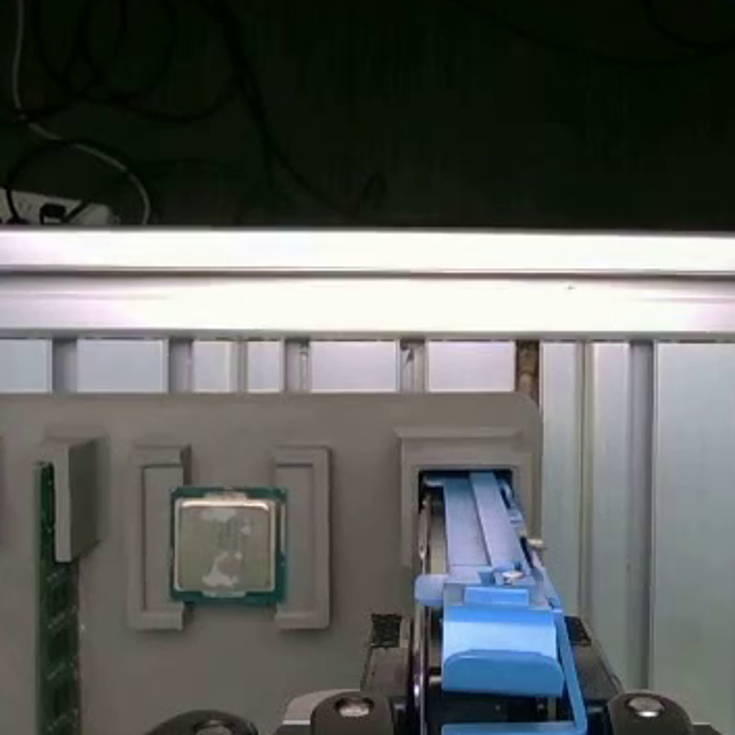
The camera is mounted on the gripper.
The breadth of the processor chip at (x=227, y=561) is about 34mm.
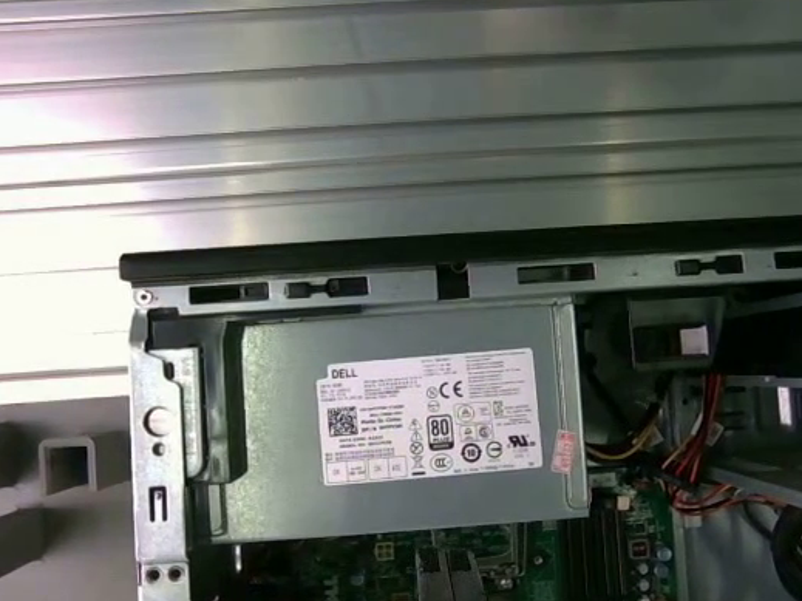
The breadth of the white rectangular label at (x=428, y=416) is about 42mm.
